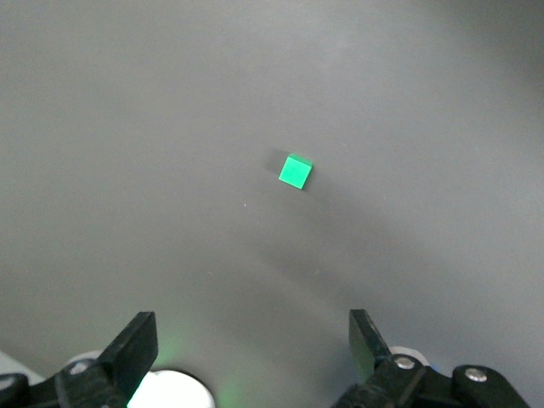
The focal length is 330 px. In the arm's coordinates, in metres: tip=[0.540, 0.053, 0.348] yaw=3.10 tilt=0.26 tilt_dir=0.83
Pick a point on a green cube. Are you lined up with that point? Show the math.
Green cube: pixel (297, 167)
Going straight down, the gripper lands at: (306, 183)
Gap right in the image ≈ -0.010 m
Gap up in the image ≈ 0.029 m
Image right, in the arm's axes = (cos(yaw), sin(yaw)) = (cos(3.10), sin(3.10)) = (-0.999, 0.042)
Image up, in the arm's axes = (-sin(yaw), cos(yaw)) = (-0.042, -0.999)
Move = gap right · image right + gap up · image up = -0.010 · (-0.999, 0.042) + 0.029 · (-0.042, -0.999) = (0.009, -0.029) m
Target = tip + move = (0.540, 0.053) + (0.009, -0.029) = (0.549, 0.024) m
Distance to move = √(0.009² + (-0.029)²) = 0.030 m
Lined up (within 0.02 m)? 0.030 ≥ 0.02, so no
